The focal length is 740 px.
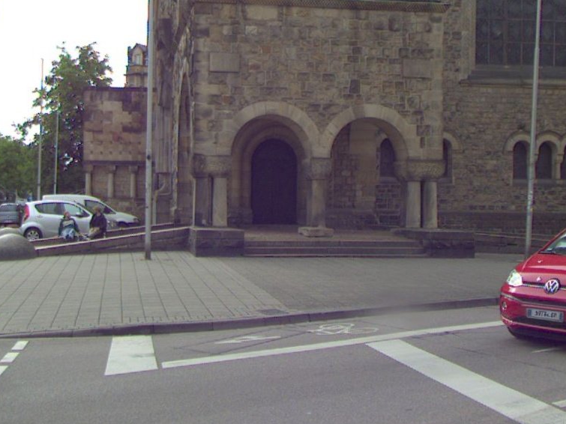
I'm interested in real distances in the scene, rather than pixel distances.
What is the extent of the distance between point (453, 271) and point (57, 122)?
38.1 metres

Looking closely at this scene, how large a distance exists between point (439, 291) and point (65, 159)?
133 feet

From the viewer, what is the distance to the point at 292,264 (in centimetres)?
1620

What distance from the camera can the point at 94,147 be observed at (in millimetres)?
34262

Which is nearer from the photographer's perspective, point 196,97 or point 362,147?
point 196,97

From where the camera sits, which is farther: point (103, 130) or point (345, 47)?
point (103, 130)

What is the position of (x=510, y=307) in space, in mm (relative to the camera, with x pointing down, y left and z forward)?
(1021, -2498, 8593)

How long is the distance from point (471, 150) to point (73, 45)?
31238mm

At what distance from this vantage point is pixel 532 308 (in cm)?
823

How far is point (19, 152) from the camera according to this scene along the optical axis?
54.5 meters

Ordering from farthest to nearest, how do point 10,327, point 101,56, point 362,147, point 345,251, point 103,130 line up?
point 101,56 > point 103,130 > point 362,147 > point 345,251 > point 10,327

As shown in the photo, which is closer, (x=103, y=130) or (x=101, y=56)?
(x=103, y=130)

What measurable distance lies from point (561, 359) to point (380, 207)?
819 inches

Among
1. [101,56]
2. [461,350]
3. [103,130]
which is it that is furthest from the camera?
[101,56]

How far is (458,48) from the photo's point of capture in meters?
29.1

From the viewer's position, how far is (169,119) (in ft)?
88.8

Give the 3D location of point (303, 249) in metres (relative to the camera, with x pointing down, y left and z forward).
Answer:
(0.91, -0.46, 18.92)

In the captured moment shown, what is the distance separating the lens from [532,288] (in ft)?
27.6

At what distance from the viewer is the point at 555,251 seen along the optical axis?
8.79 meters

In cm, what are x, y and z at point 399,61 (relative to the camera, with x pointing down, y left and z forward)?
(-402, -317, 2088)

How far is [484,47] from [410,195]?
11.5m

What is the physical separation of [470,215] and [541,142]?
14.2 feet

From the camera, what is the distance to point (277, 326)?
381 inches
